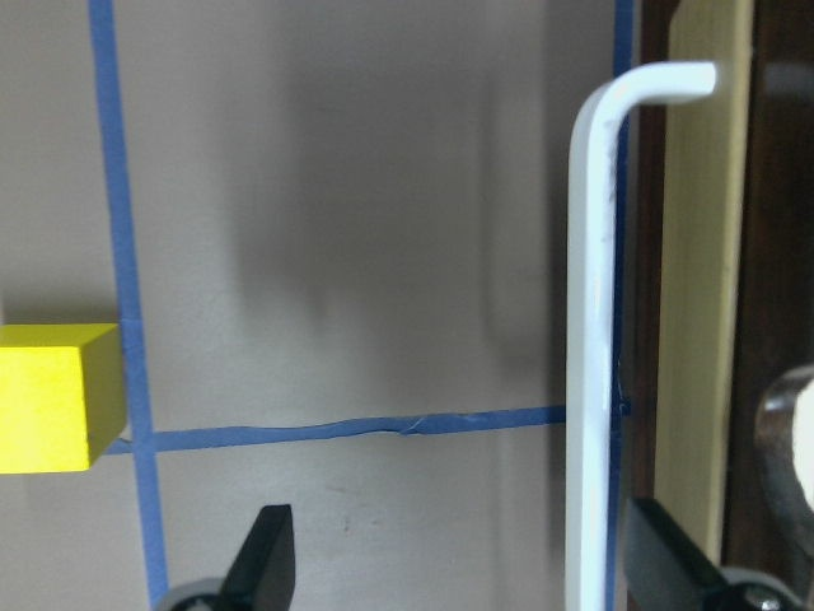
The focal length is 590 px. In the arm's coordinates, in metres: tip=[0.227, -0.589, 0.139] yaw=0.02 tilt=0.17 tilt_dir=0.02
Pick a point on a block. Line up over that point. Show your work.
Block: pixel (64, 407)
Spot straight below the gripper: (389, 390)
Offset right in the image ~ -0.134 m
Offset up in the image ~ 0.014 m (measured in the arm's xy plane; from this camera angle, the point appears below the landing spot)
Image right, in the arm's axes = (cos(yaw), sin(yaw)) = (cos(0.02), sin(0.02)) = (1.000, 0.020)
Image up, in the arm's axes = (-sin(yaw), cos(yaw)) = (-0.020, 1.000)
Move = offset right * image right + offset up * image up = -0.134 * (1.000, 0.020) + 0.014 * (-0.020, 1.000) = (-0.134, 0.011) m
Goal = tip + move = (0.227, -0.589) + (-0.134, 0.011) = (0.093, -0.578) m
Distance to move = sqrt((-0.134)**2 + 0.011**2) = 0.134 m
Lined up already (within 0.02 m)? 0.134 >= 0.02, so no
